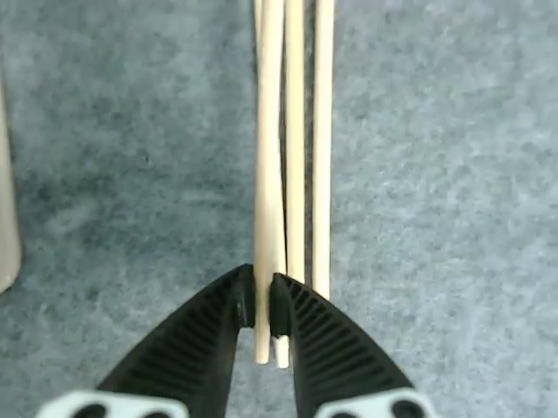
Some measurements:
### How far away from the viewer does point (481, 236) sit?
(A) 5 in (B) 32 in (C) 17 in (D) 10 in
(A)

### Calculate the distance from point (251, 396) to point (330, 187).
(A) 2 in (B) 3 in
(B)

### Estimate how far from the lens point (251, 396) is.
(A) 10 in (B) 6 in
(B)

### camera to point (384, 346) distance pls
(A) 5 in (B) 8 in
(A)

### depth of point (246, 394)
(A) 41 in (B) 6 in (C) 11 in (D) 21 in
(B)

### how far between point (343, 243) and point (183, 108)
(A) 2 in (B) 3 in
(B)

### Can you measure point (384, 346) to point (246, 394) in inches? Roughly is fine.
2 in

